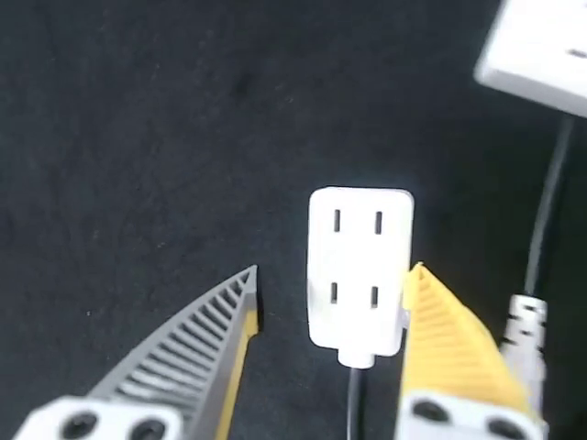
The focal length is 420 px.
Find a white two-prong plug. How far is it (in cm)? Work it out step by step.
Position in the image: (359, 231)
Edges: (355, 368), (362, 189)
Apparent size = √((362 - 355)² + (368 - 189)²) = 179 px
True size ≈ 5.4 cm
Distance = focal length × true size / apparent size = 420 × 5.4 / 179 = 12.7 cm
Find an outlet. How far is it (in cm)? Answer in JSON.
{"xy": [533, 60], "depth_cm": 10.6}
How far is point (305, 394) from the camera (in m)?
0.148
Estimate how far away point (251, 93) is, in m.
0.151
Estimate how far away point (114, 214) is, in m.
0.168
